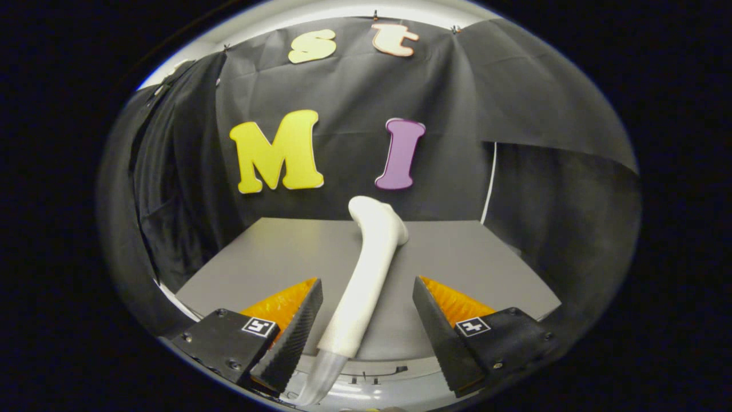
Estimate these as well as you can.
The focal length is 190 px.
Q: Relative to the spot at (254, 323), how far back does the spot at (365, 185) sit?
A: around 63.4 cm
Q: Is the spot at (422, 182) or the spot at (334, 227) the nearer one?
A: the spot at (334, 227)
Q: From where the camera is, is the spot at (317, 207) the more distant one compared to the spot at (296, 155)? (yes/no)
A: yes
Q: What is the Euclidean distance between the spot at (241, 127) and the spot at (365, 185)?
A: around 56.9 cm
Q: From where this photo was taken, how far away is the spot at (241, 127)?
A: around 51.4 cm
